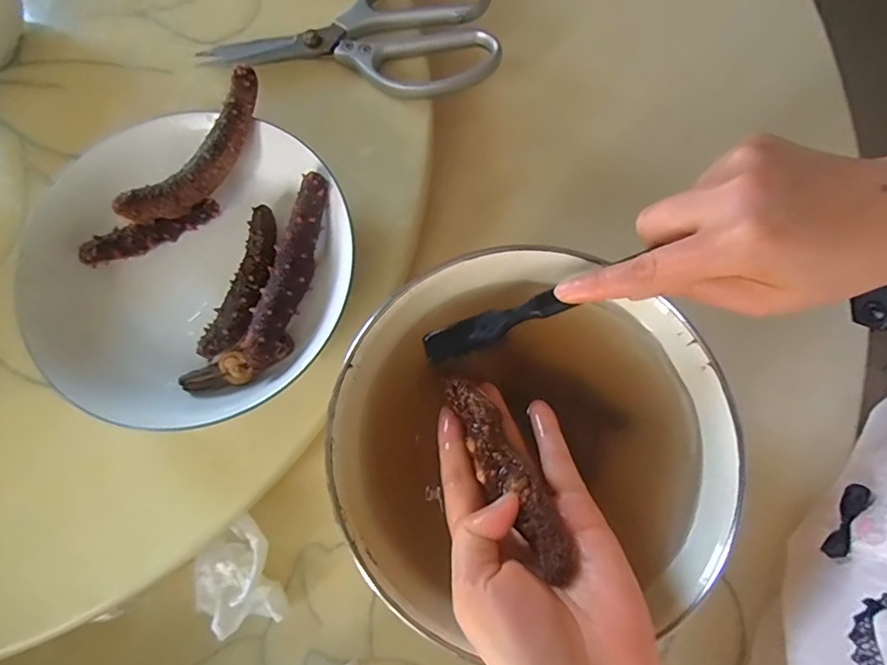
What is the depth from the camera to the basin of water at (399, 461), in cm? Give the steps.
Opposite edges: (324, 459), (745, 459)
Physical span across the line of sight ≈ 24.1 cm
Span in the image = 745 - 324 = 421 px
Focal length ≈ 510 px
Distance from the camera = focal length · physical span / span in the image = 510 · 24.1 / 421 = 29.2 cm
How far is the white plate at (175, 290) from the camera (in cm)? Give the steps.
Opposite edges: (15, 270), (353, 270)
Physical span across the line of sight ≈ 19.9 cm
Span in the image = 353 - 15 = 338 px
Distance from the camera = focal length · physical span / span in the image = 510 · 19.9 / 338 = 30.0 cm
